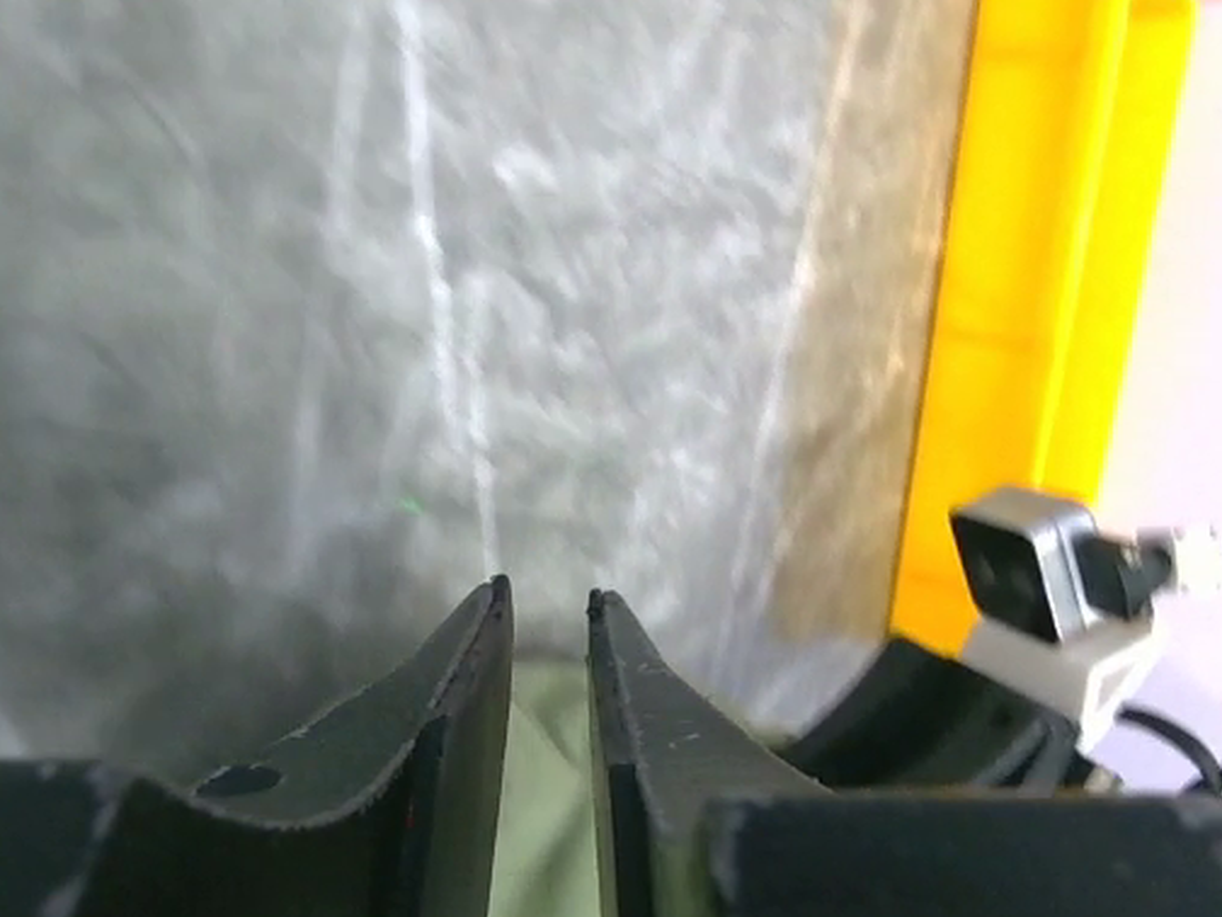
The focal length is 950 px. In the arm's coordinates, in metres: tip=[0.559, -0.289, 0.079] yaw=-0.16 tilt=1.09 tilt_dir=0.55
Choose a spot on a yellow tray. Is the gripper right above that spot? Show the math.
Yellow tray: pixel (1087, 8)
Where the gripper would land: (312, 539)
Offset right in the image ≈ 0.356 m
Offset up in the image ≈ 0.150 m
Image right, in the arm's axes = (cos(yaw), sin(yaw)) = (cos(-0.16), sin(-0.16)) = (0.987, -0.159)
Image up, in the arm's axes = (-sin(yaw), cos(yaw)) = (0.159, 0.987)
Move = offset right · image right + offset up · image up = 0.356 · (0.987, -0.159) + 0.150 · (0.159, 0.987) = (0.375, 0.091) m
Goal = tip + move = (0.559, -0.289) + (0.375, 0.091) = (0.934, -0.198) m
Distance to move = √(0.375² + 0.091²) = 0.386 m
Lined up (within 0.02 m)? 0.386 ≥ 0.02, so no
